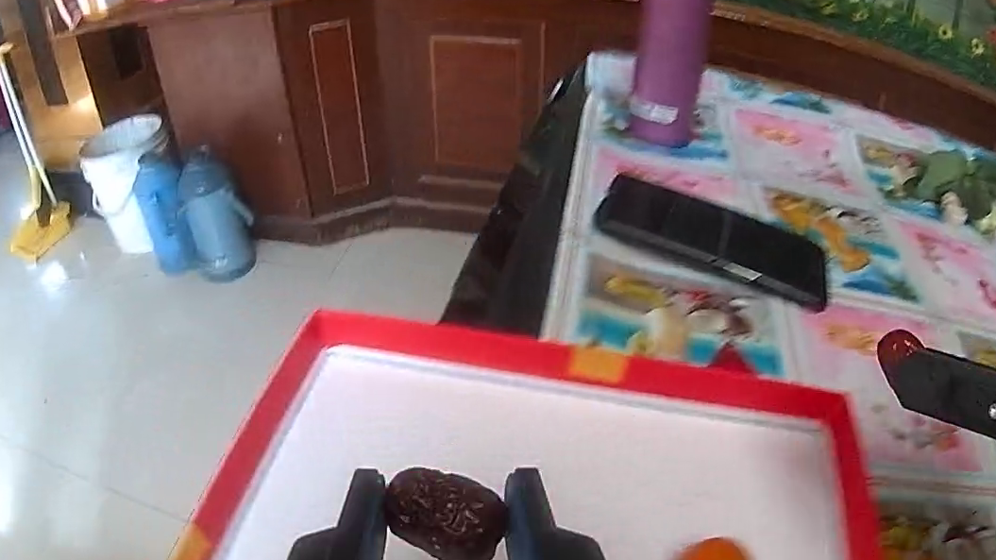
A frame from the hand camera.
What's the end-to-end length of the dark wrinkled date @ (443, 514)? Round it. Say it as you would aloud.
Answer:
three centimetres
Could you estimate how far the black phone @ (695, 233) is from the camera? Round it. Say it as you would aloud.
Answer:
thirty-six centimetres
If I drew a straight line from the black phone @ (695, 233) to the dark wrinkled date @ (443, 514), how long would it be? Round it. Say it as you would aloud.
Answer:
thirty-one centimetres
